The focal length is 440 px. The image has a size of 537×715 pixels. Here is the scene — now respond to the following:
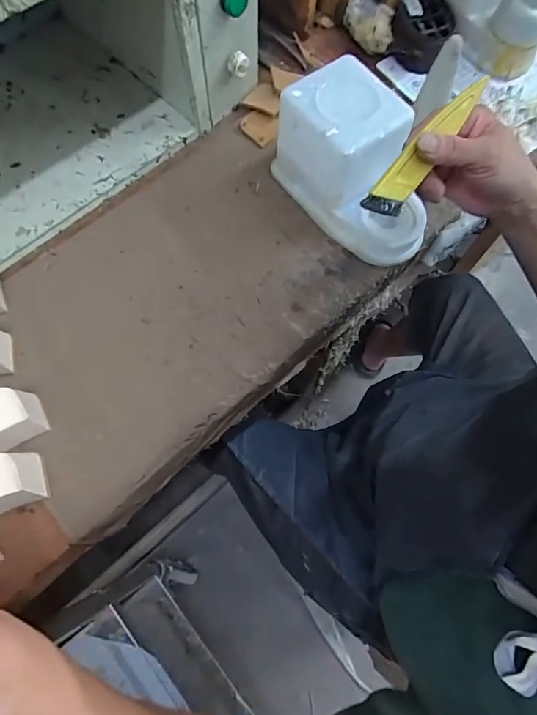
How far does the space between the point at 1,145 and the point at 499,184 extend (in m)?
0.58

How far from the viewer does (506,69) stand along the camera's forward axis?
1.886ft

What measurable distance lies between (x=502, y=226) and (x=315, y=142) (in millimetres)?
199

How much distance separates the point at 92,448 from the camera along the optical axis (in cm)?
44.2

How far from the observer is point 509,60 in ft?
1.86

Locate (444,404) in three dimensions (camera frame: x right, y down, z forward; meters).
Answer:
(0.200, 0.054, 0.498)

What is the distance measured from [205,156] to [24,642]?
0.53 metres

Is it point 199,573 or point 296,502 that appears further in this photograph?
point 199,573

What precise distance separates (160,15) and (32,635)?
0.57 m

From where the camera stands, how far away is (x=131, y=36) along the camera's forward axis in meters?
0.51

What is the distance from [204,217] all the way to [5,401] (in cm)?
29.7

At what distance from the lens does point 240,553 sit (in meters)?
1.06

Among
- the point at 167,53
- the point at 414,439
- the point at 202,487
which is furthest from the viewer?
the point at 202,487

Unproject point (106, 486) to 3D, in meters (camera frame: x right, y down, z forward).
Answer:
(-0.160, 0.127, 0.434)

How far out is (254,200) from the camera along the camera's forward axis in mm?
540

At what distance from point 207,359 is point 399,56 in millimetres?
474

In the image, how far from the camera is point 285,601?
104.0 centimetres

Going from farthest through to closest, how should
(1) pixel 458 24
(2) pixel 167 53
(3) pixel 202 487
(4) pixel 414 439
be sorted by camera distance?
(3) pixel 202 487 → (1) pixel 458 24 → (2) pixel 167 53 → (4) pixel 414 439

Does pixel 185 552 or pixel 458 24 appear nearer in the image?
pixel 458 24

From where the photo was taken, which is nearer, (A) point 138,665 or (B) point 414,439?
(B) point 414,439

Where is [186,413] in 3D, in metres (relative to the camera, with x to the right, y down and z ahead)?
(-0.085, 0.058, 0.456)

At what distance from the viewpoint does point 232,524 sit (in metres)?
1.07

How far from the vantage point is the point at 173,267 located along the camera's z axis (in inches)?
20.35
